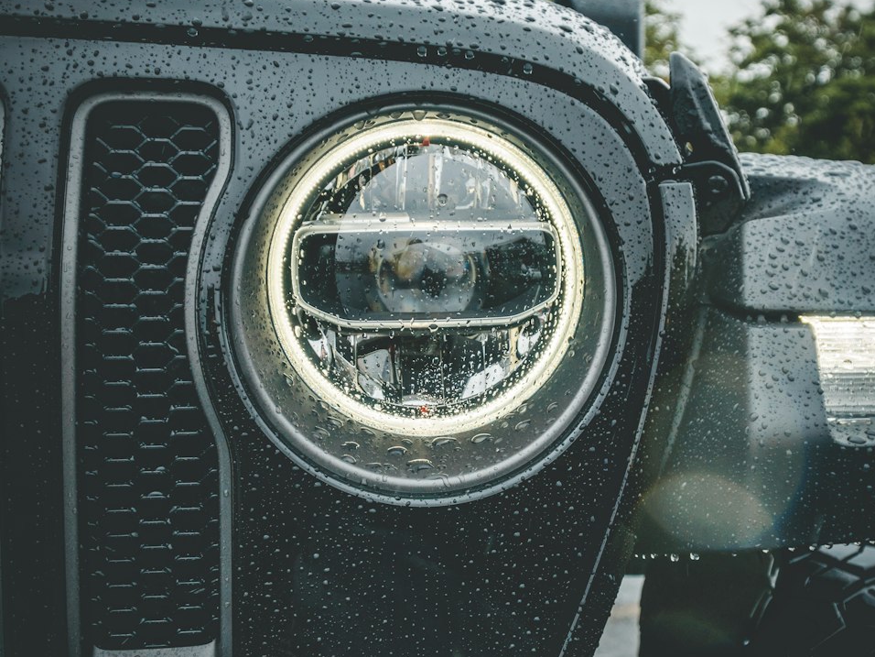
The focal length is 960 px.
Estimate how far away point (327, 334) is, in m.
0.53
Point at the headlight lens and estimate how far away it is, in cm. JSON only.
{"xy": [430, 298], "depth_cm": 52.8}
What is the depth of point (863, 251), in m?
0.63
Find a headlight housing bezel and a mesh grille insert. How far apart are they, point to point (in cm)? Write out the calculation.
Headlight housing bezel: pixel (406, 441), depth ≈ 54.6 cm
Mesh grille insert: pixel (143, 383), depth ≈ 52.3 cm
Offset in the image plane ≈ 14.5 cm
Depth offset = 54.6 − 52.3 = 2.3 cm
Distance = √(offset in the image plane² + depth offset²) = √(14.5² + 2.3²) = 14.7 cm
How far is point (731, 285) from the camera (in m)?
0.60
